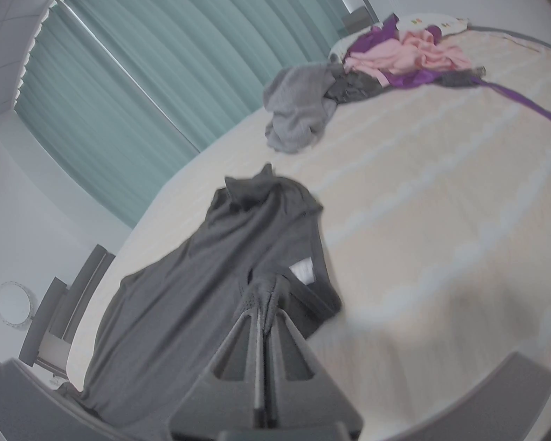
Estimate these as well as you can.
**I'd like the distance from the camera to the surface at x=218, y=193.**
~32.3 centimetres

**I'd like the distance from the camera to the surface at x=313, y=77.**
~31.3 centimetres

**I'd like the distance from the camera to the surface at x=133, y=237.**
~74.8 centimetres

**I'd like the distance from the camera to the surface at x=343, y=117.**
~30.9 centimetres

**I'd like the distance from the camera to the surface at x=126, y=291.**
~31.6 centimetres

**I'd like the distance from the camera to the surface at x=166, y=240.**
~41.3 centimetres

